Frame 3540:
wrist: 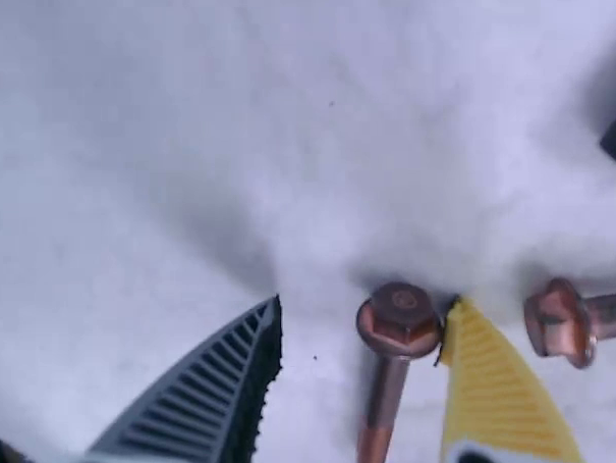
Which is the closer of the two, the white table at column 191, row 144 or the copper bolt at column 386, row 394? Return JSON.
{"value": "white table"}
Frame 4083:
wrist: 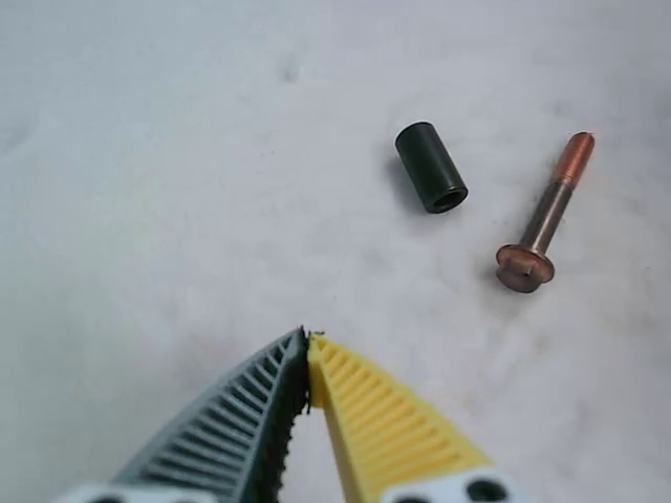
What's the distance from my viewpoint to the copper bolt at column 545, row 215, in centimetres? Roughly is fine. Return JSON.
{"value_cm": 18}
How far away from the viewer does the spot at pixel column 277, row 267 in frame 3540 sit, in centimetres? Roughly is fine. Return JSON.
{"value_cm": 12}
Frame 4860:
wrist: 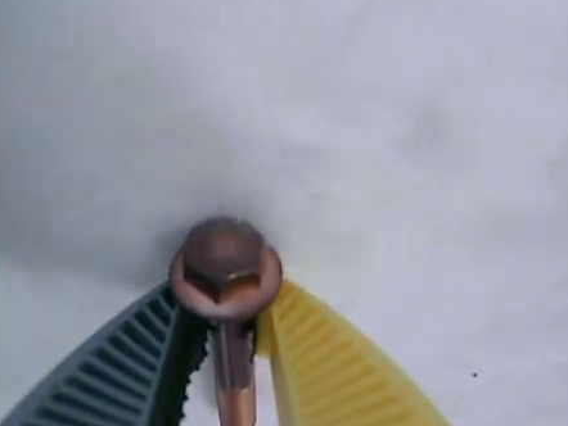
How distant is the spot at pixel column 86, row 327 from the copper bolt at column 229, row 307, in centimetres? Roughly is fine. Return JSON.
{"value_cm": 4}
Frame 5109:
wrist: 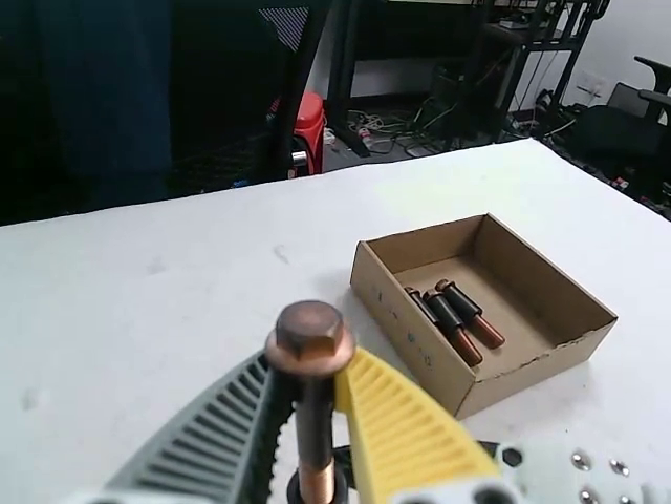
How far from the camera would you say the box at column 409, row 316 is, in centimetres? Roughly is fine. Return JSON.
{"value_cm": 35}
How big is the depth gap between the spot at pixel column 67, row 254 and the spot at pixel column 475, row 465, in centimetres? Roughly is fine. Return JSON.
{"value_cm": 35}
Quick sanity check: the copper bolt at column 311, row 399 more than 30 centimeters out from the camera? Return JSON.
{"value": false}
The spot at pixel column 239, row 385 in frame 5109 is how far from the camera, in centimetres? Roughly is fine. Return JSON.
{"value_cm": 10}
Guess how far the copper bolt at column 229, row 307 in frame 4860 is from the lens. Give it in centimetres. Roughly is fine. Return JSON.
{"value_cm": 11}
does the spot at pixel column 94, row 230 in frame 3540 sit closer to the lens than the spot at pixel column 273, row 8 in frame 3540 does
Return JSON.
{"value": false}
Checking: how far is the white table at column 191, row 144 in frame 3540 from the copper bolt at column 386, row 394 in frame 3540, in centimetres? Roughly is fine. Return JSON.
{"value_cm": 8}
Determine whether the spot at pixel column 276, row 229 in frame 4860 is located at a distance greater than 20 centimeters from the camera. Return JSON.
{"value": false}
